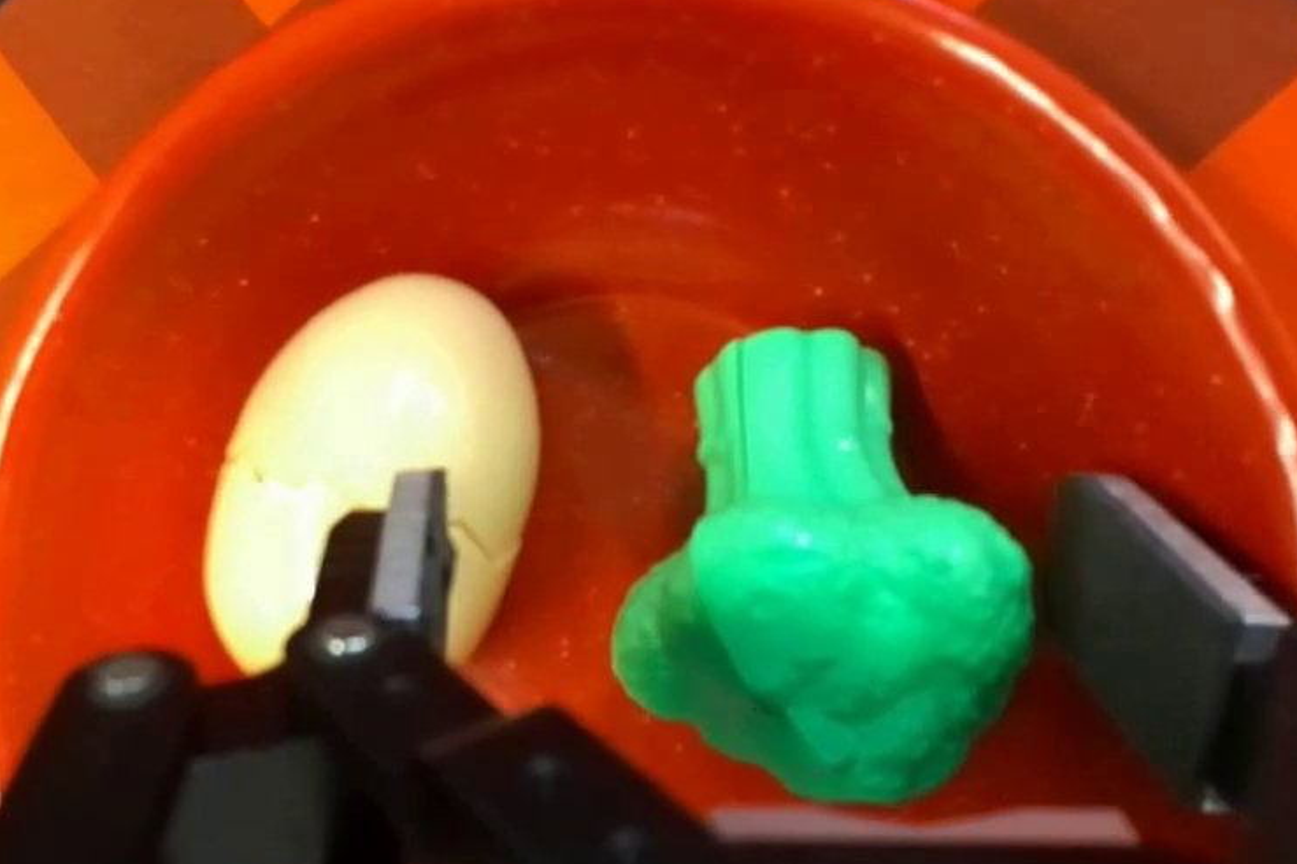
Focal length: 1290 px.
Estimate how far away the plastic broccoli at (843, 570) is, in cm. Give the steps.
Actual size ≈ 3.9 cm
Opposite edges: (698, 523), (1031, 632)
Size in the image = √((1031 - 698)² + (632 - 523)²) = 350 px
Depth = focal length · actual size / size in the image = 1290 · 3.9 / 350 = 14.4 cm
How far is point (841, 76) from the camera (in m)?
0.15
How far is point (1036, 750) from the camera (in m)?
0.16
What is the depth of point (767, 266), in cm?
18.8
